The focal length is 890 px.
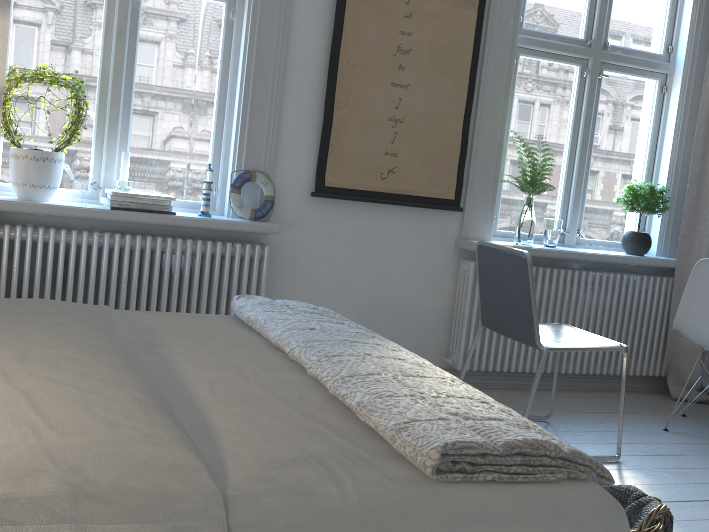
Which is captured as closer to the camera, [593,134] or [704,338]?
[704,338]

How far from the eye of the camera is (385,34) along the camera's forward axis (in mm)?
4121

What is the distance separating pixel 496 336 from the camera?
4.43 m

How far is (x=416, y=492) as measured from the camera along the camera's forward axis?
4.54 feet

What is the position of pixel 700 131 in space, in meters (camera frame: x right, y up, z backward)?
(1.80, 0.70, -4.61)

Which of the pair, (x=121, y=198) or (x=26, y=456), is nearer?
(x=26, y=456)

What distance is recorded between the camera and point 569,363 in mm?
4620

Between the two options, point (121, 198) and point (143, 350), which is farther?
point (121, 198)

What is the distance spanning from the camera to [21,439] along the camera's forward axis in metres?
1.30

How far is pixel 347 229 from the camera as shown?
167 inches

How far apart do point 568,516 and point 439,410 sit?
1.05 feet

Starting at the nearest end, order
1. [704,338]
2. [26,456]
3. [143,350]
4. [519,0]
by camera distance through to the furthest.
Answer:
[26,456] → [143,350] → [704,338] → [519,0]

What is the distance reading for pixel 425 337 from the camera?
175 inches

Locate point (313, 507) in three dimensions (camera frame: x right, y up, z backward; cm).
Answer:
(-6, -35, -130)

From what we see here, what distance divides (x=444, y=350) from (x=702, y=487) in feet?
4.98

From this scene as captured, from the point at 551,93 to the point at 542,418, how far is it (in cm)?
174

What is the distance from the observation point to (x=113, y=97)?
3.85 m

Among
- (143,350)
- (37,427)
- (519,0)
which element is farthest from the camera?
(519,0)

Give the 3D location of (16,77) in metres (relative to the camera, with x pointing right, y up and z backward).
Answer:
(-1.38, 0.77, -3.63)

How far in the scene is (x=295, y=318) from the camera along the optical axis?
7.83ft

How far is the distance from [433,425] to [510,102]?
3.29m

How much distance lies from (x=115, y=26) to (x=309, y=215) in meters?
1.19

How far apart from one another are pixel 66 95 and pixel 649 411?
124 inches
